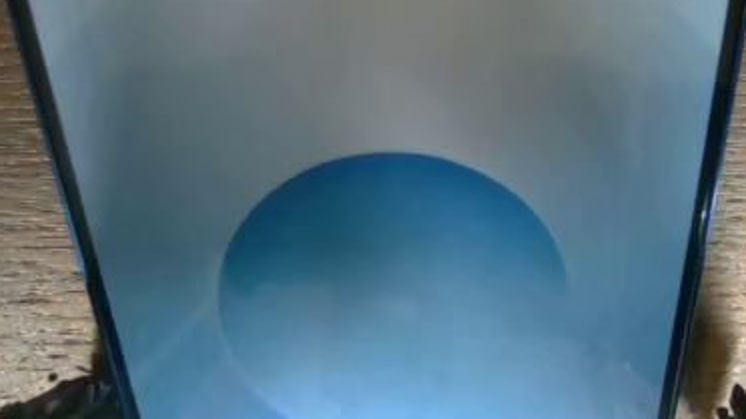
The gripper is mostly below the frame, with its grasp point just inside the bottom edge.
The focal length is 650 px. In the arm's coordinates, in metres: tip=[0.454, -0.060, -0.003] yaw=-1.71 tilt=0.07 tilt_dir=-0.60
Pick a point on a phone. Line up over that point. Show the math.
Phone: pixel (382, 77)
Where the gripper would land: (432, 417)
Offset right in the image ≈ -0.006 m
Offset up in the image ≈ 0.052 m
Image right, in the arm's axes = (cos(yaw), sin(yaw)) = (cos(-1.71), sin(-1.71)) = (-0.139, -0.990)
Image up, in the arm's axes = (-sin(yaw), cos(yaw)) = (0.990, -0.139)
Move = offset right · image right + offset up · image up = -0.006 · (-0.139, -0.990) + 0.052 · (0.990, -0.139) = (0.052, -0.001) m
New position = tip + move = (0.454, -0.060) + (0.052, -0.001) = (0.506, -0.061) m
Distance to move = √(0.052² + (-0.001)²) = 0.052 m
Lined up before the move (within 0.02 m)? 0.052 ≥ 0.02, so no
